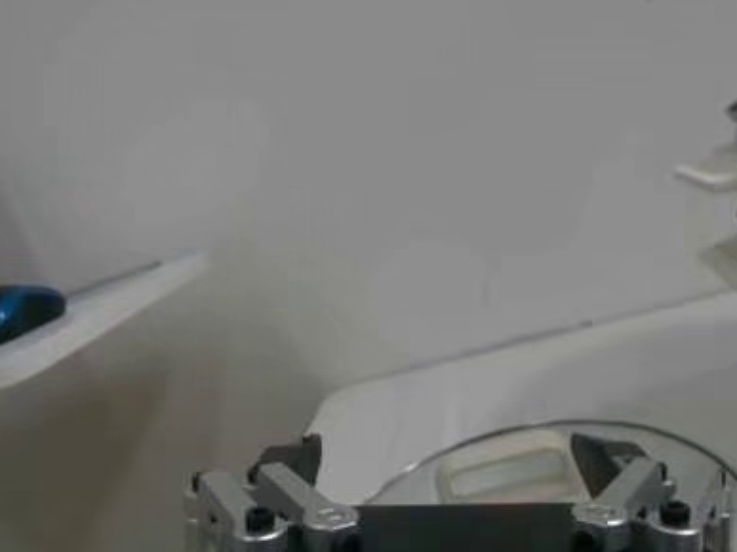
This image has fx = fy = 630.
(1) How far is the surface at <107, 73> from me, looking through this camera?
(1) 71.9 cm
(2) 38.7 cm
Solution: 1
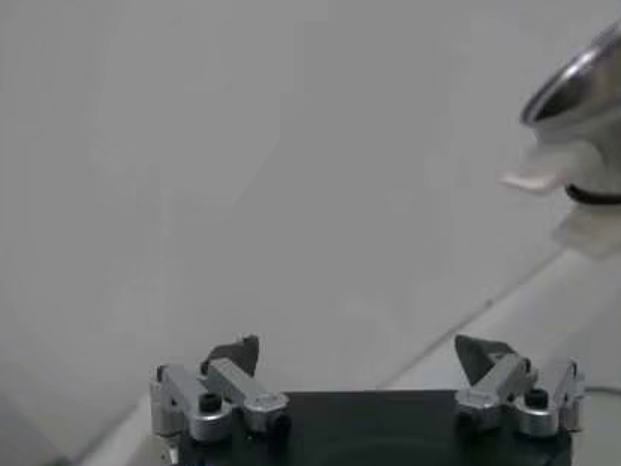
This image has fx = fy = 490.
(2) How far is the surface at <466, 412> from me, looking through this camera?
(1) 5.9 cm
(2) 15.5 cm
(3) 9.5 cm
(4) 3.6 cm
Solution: 2
